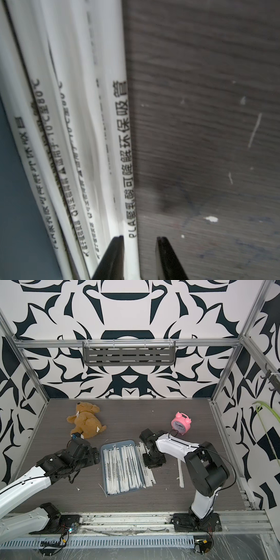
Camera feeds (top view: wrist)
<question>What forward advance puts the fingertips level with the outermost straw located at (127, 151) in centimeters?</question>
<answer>1.6 cm</answer>
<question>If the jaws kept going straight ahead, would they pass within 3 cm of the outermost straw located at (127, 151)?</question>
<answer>no</answer>
